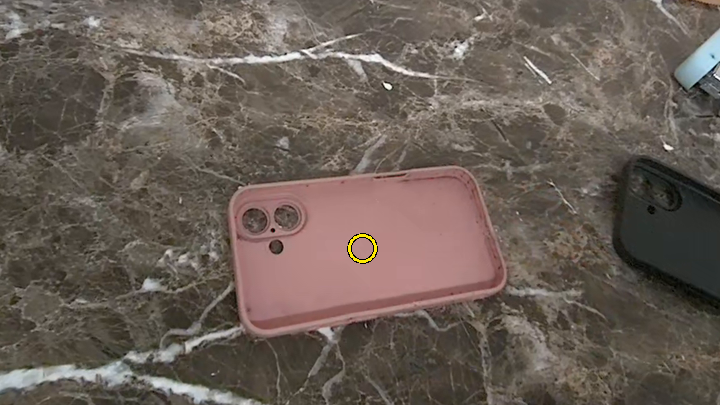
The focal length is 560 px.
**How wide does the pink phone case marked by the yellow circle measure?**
7.7 centimetres.

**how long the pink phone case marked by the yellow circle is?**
15.3 centimetres.

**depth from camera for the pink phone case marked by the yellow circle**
31.0 centimetres.

